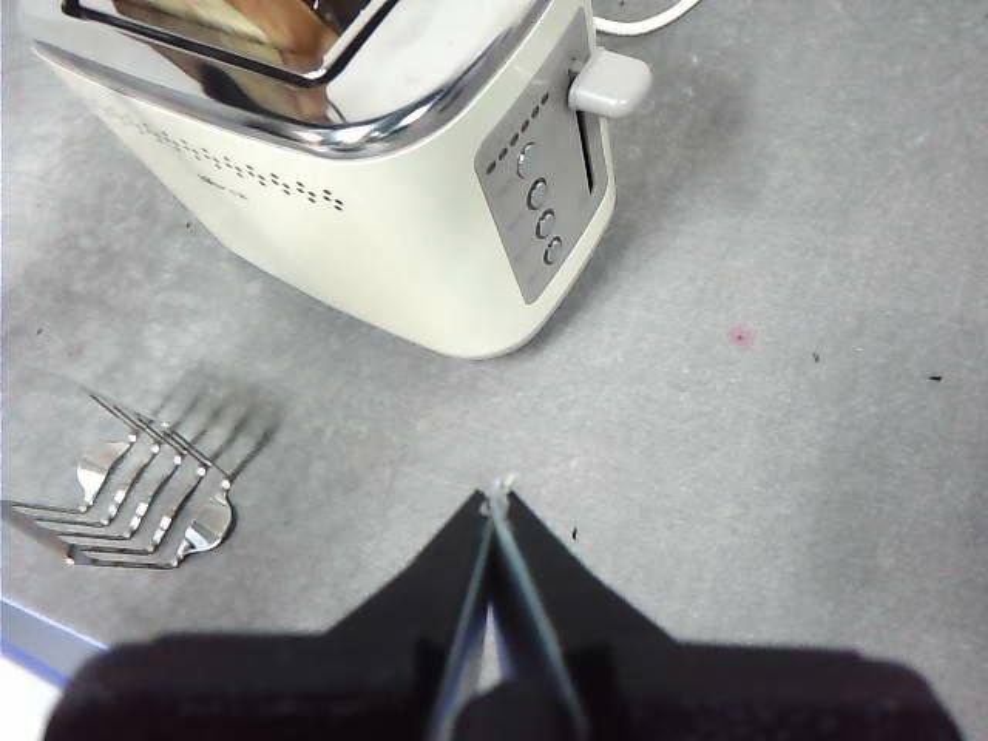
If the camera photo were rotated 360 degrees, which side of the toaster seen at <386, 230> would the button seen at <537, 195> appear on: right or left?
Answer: Right.
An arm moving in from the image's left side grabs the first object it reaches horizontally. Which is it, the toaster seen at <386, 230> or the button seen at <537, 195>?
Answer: The toaster.
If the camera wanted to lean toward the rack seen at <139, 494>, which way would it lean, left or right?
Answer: Left.
